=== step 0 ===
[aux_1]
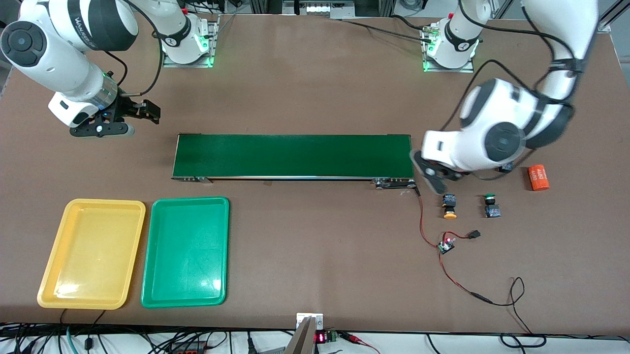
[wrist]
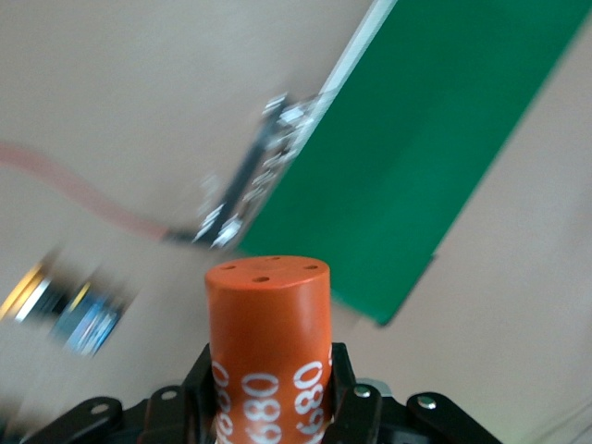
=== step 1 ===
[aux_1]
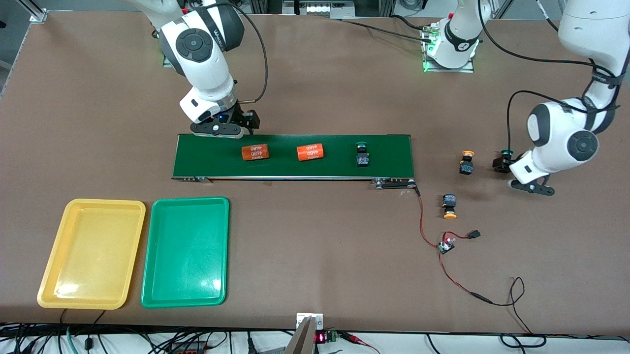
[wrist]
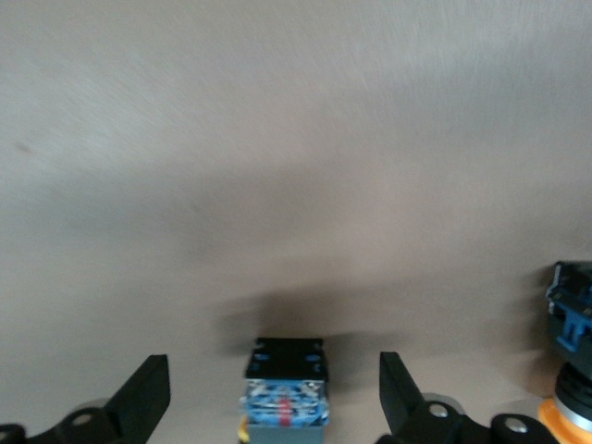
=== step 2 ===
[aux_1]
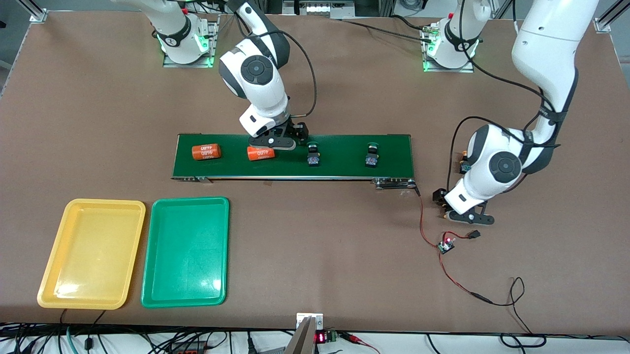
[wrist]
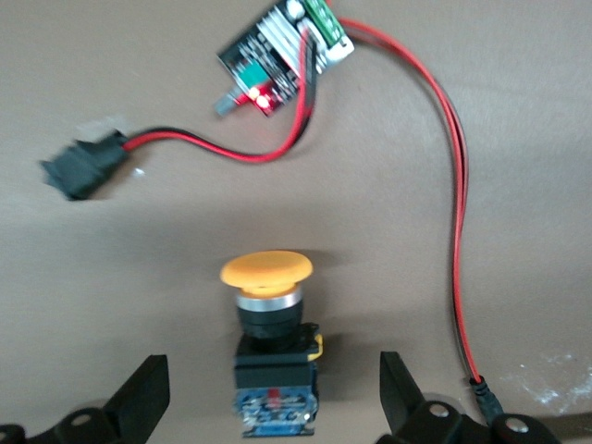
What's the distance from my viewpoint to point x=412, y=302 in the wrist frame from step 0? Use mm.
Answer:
401 mm.
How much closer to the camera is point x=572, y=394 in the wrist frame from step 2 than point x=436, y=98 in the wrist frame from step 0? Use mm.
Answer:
99 mm.
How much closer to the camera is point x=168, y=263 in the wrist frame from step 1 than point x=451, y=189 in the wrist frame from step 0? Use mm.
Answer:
135 mm.
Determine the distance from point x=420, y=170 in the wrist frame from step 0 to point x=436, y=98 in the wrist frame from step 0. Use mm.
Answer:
56 mm.
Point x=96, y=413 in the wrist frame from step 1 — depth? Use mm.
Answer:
106 mm.
